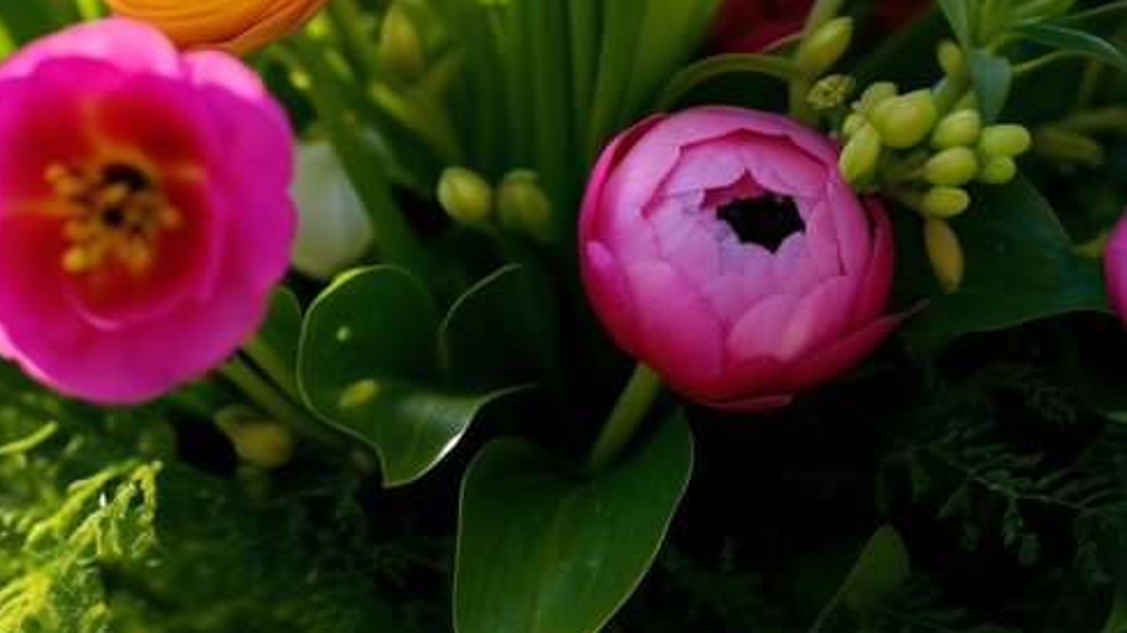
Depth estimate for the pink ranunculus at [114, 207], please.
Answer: The camera is 618 mm from the pink ranunculus at [114, 207].
